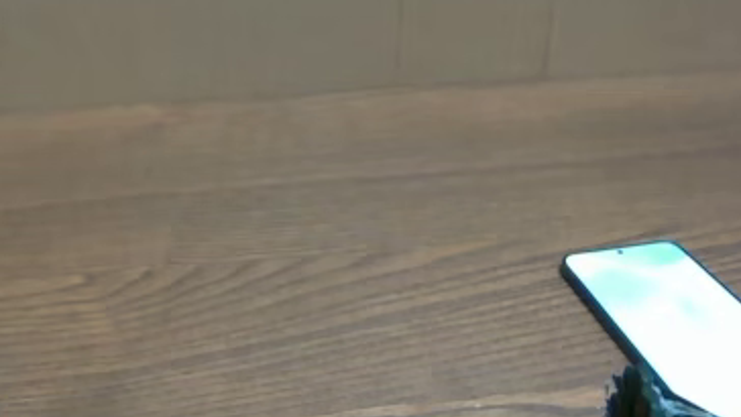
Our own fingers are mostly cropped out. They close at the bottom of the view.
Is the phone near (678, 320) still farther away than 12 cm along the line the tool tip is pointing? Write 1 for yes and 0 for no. 1
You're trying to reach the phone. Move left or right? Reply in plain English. Relative to the end effector, the phone falls on the right.
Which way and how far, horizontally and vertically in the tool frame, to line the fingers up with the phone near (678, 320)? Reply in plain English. The alignment correction needed for the phone near (678, 320) in the gripper's frame is 19.4 cm right and 14.3 cm down.
